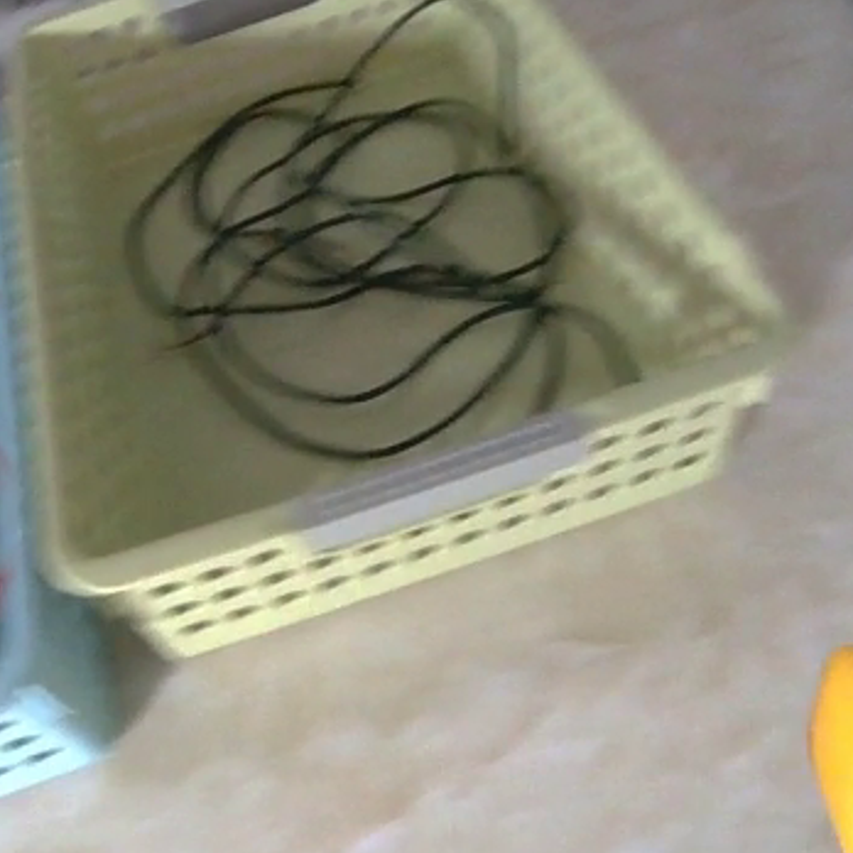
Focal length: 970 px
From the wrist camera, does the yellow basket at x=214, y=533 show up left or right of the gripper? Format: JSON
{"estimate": "left"}

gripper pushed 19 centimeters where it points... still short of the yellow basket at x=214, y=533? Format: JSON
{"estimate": false}

